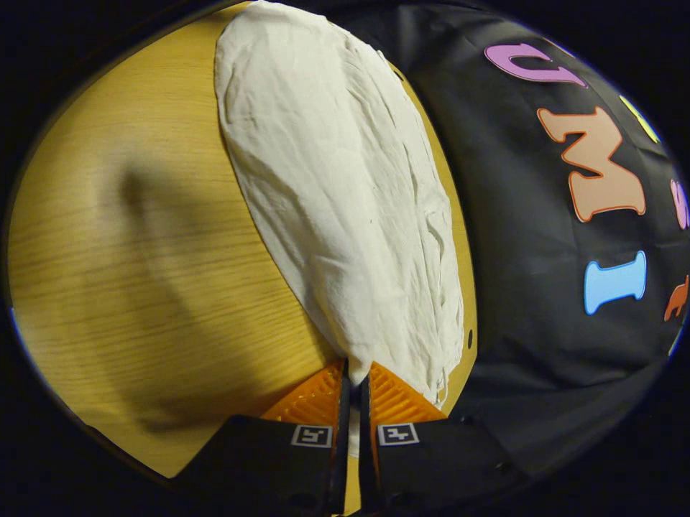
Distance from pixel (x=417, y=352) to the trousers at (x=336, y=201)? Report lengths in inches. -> 7.3 in.
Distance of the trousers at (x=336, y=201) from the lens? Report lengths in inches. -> 5.7 in.
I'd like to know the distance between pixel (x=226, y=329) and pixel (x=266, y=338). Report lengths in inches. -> 0.9 in.
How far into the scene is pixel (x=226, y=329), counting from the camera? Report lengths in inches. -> 3.6 in.
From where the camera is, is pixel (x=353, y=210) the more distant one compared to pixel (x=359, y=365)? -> Yes.
